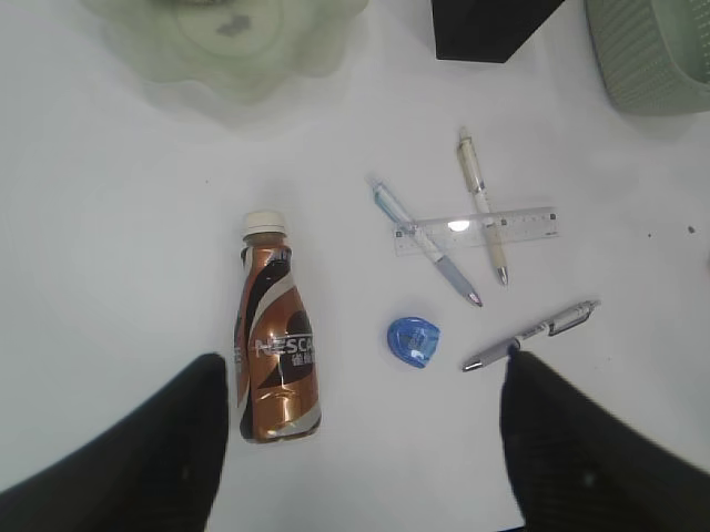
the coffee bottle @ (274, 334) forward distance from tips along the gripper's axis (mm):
229
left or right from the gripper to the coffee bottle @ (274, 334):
left
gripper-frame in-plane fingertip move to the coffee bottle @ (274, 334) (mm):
60 to the left, then 119 down
